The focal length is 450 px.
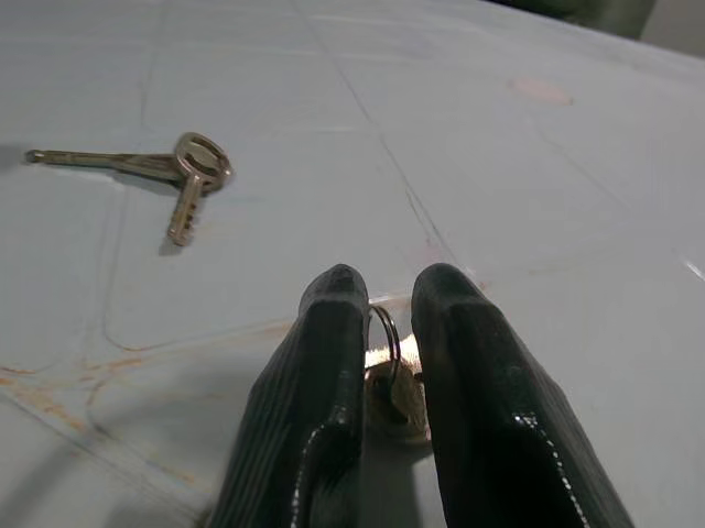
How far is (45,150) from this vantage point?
0.17m

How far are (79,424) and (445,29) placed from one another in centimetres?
47.6

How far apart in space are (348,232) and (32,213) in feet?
0.34

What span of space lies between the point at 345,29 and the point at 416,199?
264 mm

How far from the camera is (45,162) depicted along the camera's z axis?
16.2 cm

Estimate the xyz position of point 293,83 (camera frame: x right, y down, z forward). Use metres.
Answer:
(-0.035, -0.103, 0.266)

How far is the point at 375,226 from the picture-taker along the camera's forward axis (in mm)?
169

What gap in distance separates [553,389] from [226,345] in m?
0.08

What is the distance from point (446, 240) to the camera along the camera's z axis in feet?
0.56

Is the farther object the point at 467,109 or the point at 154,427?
the point at 467,109

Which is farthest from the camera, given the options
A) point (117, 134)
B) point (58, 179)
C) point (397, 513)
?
point (117, 134)

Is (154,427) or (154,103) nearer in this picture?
(154,427)

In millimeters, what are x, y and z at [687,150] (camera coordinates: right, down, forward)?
(224, -72, 300)

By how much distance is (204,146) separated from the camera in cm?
17.5

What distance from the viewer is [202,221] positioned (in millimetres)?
153

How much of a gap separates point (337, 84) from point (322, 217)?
0.471ft

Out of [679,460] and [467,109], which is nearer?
[679,460]

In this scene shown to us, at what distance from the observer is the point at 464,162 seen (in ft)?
0.74

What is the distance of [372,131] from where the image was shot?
0.767ft

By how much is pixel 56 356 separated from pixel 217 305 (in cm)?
4.0

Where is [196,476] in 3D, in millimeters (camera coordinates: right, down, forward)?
(-32, 45, 92)

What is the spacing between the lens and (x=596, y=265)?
17.6 cm

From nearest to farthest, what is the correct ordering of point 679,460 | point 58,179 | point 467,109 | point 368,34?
point 679,460 → point 58,179 → point 467,109 → point 368,34
